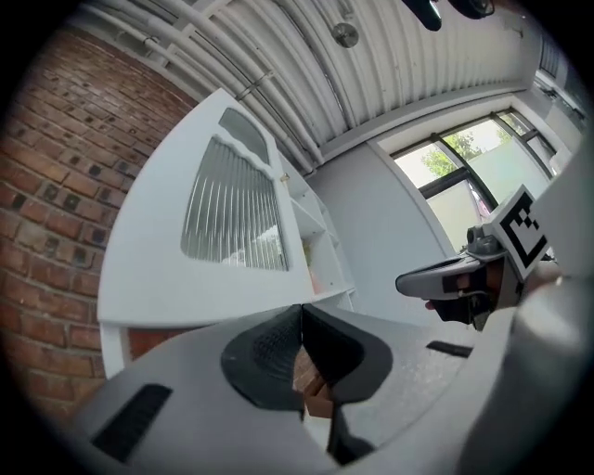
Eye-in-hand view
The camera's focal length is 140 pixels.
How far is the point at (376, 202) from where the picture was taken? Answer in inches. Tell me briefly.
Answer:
The distance between the lens and the point at (376, 202) is 48.1 inches.
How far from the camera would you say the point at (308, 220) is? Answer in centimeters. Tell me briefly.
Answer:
Relative to the camera, the point at (308, 220) sits at a depth of 60.4 centimeters.
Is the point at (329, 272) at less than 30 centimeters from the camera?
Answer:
Nope
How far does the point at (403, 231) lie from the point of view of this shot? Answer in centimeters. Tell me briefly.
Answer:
The point at (403, 231) is at a depth of 103.6 centimeters.
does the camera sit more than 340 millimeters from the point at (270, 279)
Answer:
Nope
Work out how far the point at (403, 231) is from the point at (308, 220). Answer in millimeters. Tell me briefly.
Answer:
Measured point to point, the point at (403, 231) and the point at (308, 220) are 956 millimeters apart.
